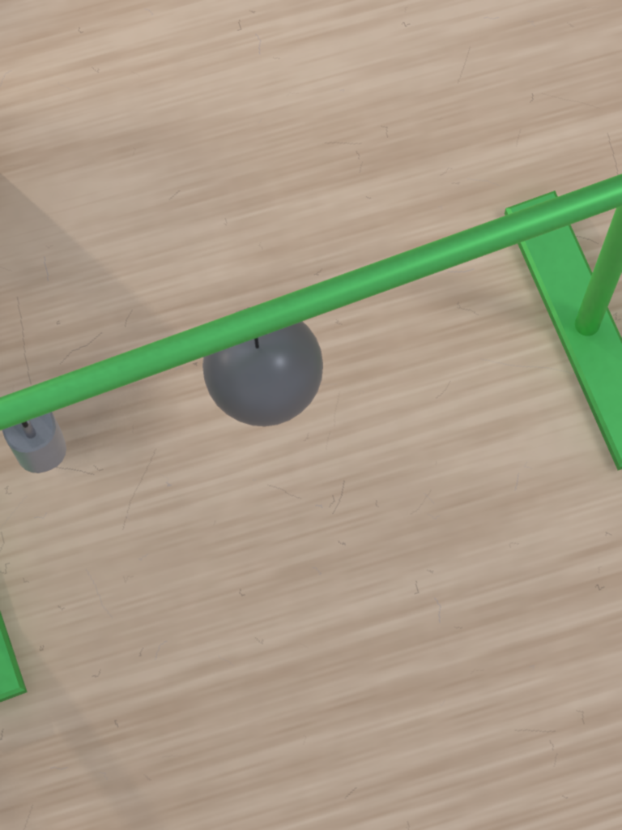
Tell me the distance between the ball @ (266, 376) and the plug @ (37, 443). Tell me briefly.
Best guess: 109 mm.
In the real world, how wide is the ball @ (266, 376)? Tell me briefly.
The ball @ (266, 376): about 54 mm.
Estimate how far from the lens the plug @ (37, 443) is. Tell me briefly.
Roughly 836 mm.
